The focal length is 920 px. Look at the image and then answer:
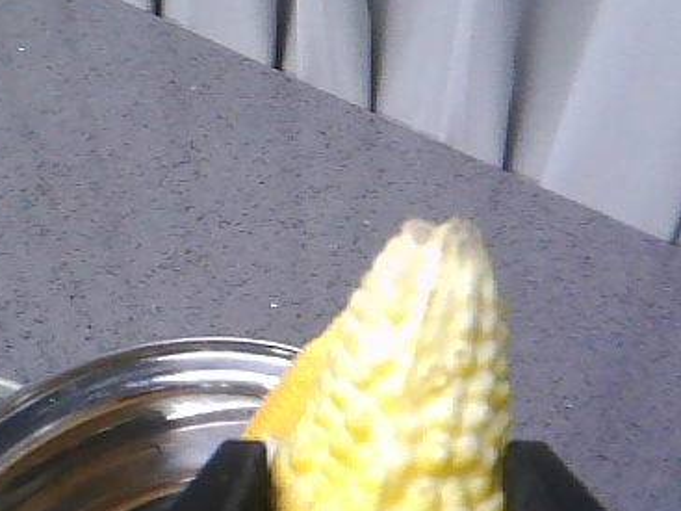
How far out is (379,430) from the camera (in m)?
0.110

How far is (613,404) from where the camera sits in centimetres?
54.3

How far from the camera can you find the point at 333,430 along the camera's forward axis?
0.372ft

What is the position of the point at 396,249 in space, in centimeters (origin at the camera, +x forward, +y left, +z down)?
(11.9, -0.7, -0.1)

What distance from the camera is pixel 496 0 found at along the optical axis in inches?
22.94

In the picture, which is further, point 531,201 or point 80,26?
point 80,26

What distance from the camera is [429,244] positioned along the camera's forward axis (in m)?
0.116

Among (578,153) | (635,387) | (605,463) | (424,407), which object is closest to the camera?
(424,407)

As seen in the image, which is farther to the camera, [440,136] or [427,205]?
[440,136]

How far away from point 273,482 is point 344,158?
0.585 metres

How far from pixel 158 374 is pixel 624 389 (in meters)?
0.292

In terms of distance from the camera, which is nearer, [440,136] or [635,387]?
[635,387]

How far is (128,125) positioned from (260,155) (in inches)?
4.19

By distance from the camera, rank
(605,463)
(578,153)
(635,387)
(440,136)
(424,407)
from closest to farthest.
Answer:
1. (424,407)
2. (605,463)
3. (635,387)
4. (578,153)
5. (440,136)

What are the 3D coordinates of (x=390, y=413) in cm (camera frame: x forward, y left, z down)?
(11.0, -0.6, 1.9)

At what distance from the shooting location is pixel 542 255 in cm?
62.4

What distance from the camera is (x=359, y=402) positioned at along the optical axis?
0.112 meters

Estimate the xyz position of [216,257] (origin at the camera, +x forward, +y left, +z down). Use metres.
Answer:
(0.622, 0.083, 0.001)

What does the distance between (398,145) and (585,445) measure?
0.281 m

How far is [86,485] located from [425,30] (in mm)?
405

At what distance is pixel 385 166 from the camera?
0.686 meters

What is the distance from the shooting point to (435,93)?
0.687 metres

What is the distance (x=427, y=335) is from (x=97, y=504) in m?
0.351
